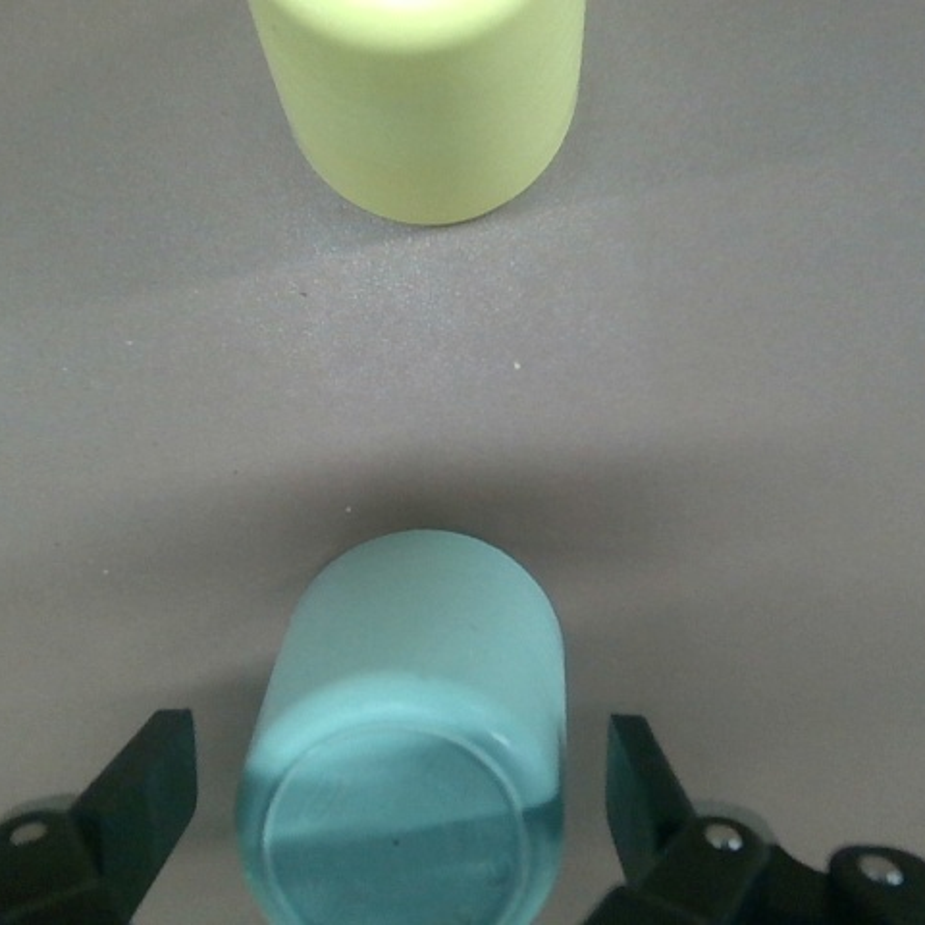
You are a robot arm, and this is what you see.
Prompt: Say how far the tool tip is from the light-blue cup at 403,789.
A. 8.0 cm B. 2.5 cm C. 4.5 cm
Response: C. 4.5 cm

